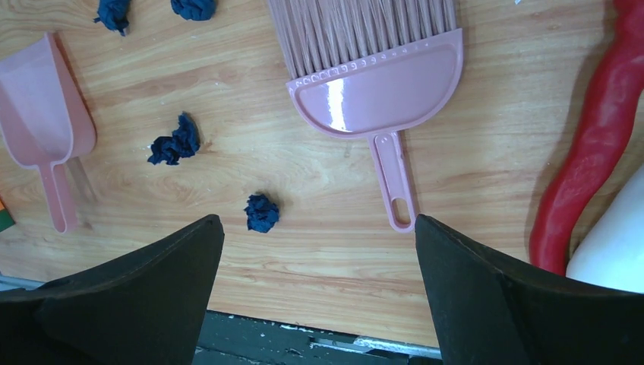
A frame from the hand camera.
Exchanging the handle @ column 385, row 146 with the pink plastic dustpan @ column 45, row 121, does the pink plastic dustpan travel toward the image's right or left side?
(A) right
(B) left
(A)
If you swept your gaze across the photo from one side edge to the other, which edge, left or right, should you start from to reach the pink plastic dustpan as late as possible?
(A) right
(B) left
(A)
